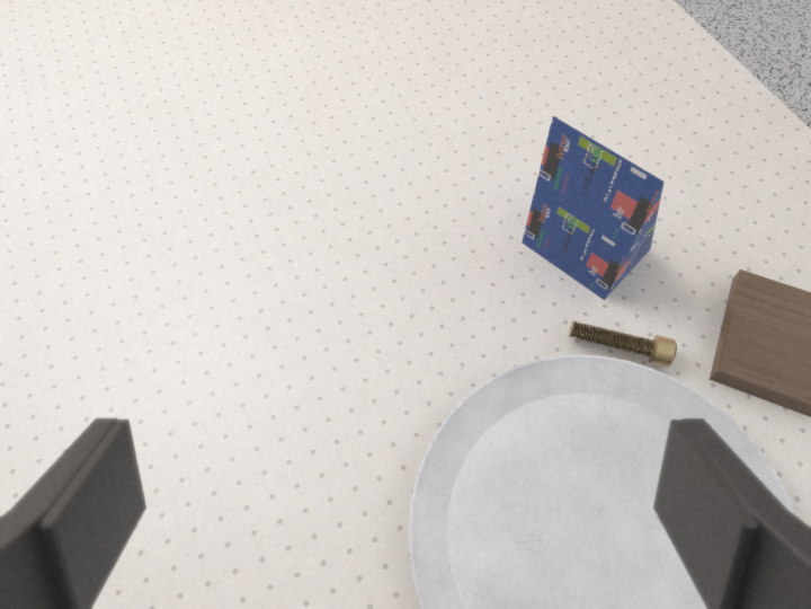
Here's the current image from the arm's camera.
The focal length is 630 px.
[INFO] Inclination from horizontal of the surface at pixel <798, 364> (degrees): 0
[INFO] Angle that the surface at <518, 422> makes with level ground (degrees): 0
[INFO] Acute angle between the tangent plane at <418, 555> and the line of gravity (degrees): 57
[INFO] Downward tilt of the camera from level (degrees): 60
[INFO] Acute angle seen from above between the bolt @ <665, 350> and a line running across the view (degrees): 17
